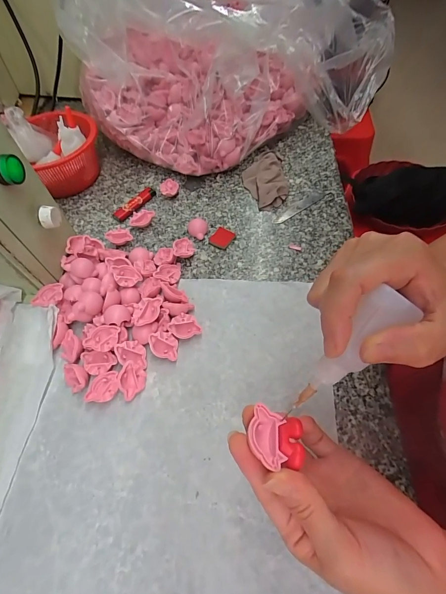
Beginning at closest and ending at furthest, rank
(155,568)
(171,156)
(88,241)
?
(155,568), (88,241), (171,156)

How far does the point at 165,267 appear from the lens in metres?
0.39

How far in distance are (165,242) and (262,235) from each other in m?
0.14

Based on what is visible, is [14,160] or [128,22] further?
[128,22]

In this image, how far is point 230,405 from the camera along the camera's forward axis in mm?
308

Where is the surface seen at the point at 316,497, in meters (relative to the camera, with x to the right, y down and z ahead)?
(0.052, 0.112, 0.171)

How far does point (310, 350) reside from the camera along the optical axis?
331mm

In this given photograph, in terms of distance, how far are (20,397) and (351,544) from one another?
1.029 feet

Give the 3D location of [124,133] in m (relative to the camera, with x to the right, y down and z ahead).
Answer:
(-0.148, -0.245, 0.456)

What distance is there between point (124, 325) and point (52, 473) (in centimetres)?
15.1

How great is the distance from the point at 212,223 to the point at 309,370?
24.6cm

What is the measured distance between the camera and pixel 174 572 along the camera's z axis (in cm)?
23.9

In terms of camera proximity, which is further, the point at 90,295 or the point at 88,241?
the point at 88,241

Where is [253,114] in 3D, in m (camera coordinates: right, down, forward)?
(0.047, -0.282, 0.471)

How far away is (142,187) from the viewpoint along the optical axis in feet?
1.62

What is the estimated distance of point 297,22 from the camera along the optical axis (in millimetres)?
452

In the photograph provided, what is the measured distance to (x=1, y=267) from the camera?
32.9cm

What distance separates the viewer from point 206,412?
0.30 metres

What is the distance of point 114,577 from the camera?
240 millimetres

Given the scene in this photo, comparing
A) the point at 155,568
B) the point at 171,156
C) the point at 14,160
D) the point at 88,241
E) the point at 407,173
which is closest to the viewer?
the point at 155,568

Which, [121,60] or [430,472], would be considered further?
[121,60]

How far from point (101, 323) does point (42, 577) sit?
0.22m

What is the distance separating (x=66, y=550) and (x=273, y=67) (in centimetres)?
66.5
